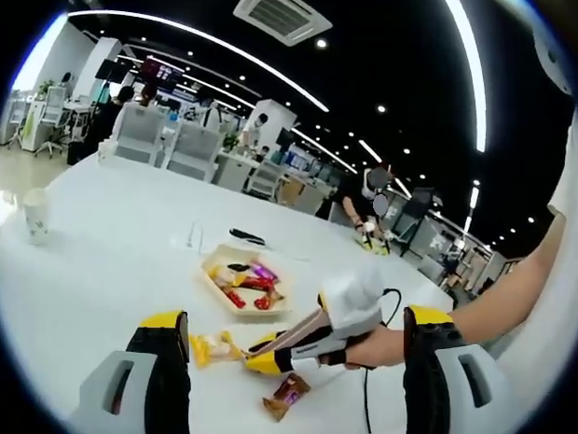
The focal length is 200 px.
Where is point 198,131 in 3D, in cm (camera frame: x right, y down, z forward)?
(-77.6, -73.0, 144.7)

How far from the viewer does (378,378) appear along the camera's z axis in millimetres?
268

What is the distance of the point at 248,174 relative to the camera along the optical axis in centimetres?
282.6

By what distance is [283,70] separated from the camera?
310.2cm

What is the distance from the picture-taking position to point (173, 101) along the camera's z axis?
4.602m

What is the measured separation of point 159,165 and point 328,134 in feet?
15.066

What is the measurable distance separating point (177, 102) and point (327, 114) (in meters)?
4.541

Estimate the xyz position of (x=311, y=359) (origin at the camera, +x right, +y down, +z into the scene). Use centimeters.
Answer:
(2.5, 16.1, 18.0)

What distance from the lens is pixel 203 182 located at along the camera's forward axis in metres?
0.924

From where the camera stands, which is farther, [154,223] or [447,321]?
[154,223]

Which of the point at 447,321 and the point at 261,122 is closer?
the point at 447,321

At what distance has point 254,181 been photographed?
2963 millimetres

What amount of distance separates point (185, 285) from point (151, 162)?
163.3 cm

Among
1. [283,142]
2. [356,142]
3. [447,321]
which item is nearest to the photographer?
[447,321]

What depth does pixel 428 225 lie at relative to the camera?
4.882 meters

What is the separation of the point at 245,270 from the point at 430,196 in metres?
1.958

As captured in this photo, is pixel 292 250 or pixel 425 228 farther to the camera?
pixel 425 228

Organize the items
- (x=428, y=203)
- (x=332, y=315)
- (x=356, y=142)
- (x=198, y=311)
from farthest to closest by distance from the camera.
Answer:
(x=356, y=142)
(x=428, y=203)
(x=198, y=311)
(x=332, y=315)

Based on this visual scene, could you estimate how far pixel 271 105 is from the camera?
479.9 centimetres

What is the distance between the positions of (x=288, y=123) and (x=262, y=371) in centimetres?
553.6

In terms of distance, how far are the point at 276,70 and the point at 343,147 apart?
2.812 metres

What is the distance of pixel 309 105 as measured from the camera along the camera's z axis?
4.677 metres

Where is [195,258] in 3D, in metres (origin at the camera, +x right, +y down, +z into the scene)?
(-0.207, 0.090, 0.396)
